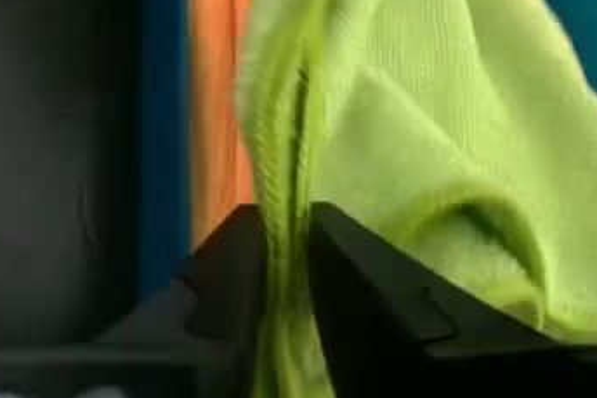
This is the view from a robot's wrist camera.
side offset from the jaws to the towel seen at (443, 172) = 3.5 centimetres right
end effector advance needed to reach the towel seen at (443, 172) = 1.3 centimetres
